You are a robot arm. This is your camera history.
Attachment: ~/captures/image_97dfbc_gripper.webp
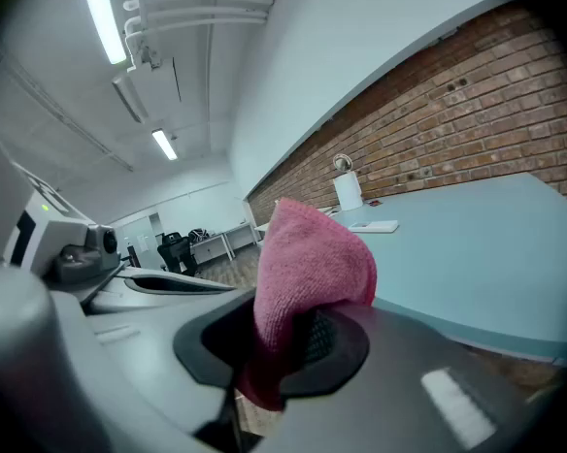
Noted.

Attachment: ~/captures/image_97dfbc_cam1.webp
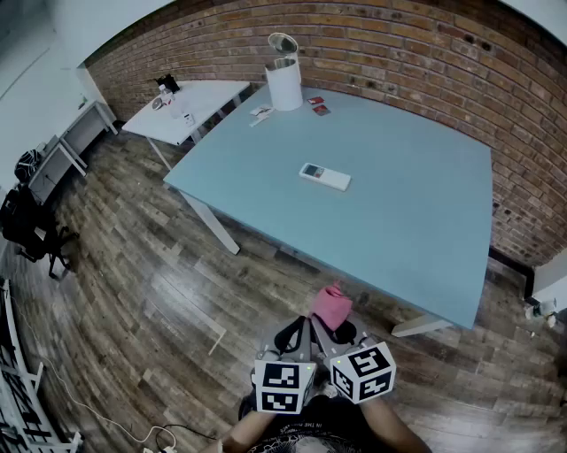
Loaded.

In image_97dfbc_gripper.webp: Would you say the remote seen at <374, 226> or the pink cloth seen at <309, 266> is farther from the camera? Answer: the remote
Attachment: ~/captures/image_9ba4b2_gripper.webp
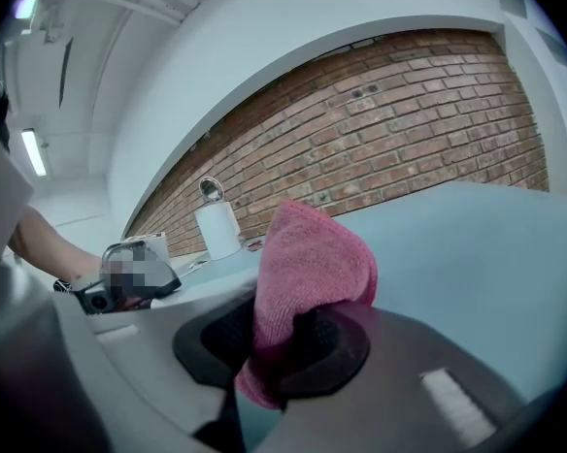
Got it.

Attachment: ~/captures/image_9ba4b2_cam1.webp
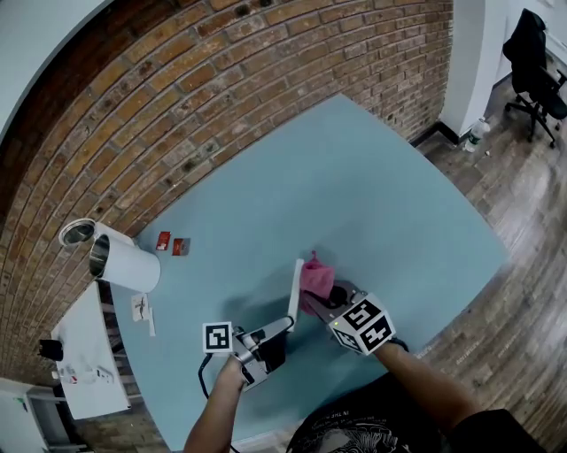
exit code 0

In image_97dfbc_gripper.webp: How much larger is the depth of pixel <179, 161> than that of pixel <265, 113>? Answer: approximately 1.88 m
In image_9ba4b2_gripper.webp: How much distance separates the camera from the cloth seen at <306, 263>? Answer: approximately 0.08 m
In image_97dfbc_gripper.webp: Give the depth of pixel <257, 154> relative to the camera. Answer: approximately 1.99 m
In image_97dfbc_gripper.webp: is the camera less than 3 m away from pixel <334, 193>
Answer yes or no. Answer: yes
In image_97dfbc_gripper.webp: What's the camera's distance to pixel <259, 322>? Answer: approximately 0.08 m
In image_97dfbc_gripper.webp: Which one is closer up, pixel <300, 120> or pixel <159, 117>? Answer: pixel <300, 120>
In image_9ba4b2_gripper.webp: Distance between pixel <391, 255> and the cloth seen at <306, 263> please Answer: approximately 0.18 m
